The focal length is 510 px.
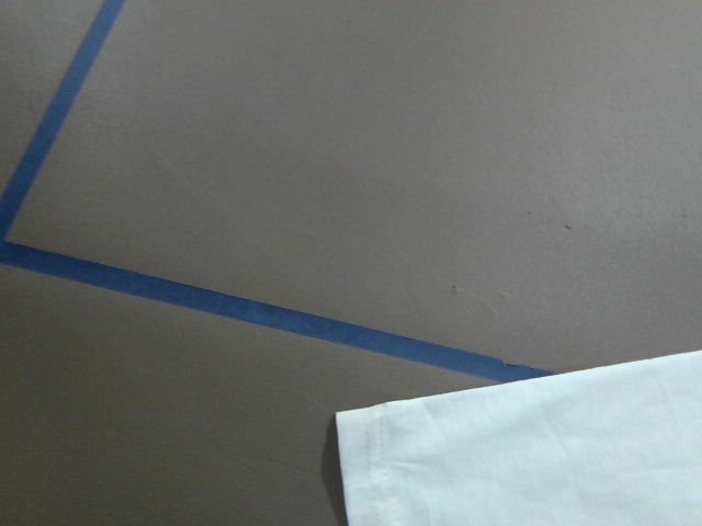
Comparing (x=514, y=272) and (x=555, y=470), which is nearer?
(x=555, y=470)

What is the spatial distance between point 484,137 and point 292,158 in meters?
0.10

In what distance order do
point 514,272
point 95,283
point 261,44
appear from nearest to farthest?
1. point 95,283
2. point 514,272
3. point 261,44

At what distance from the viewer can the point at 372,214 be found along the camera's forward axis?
0.25 m

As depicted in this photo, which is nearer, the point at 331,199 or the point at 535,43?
the point at 331,199

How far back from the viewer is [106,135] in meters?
0.25

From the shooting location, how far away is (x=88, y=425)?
0.20 metres

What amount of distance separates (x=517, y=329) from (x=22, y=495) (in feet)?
0.70

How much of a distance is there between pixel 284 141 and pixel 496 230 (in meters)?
0.12

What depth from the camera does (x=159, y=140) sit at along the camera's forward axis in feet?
0.82

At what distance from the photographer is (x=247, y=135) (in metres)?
0.26

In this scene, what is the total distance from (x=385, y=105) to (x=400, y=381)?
0.475ft

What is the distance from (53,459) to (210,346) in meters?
0.07

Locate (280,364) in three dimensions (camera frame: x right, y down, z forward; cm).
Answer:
(-3.1, 4.2, 22.0)

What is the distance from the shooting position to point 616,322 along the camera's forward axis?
0.24m

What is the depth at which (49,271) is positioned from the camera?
0.727 feet

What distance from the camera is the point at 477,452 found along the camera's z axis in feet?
0.71

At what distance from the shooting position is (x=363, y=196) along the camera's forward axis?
0.25 meters

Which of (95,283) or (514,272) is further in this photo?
(514,272)

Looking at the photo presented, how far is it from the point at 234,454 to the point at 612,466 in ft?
0.53

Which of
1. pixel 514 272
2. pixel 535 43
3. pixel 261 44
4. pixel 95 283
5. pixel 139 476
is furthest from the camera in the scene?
pixel 535 43

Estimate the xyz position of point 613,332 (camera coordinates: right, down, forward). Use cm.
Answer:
(12.5, 3.2, 24.3)

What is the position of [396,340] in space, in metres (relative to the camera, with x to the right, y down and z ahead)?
(0.020, 0.033, 0.229)
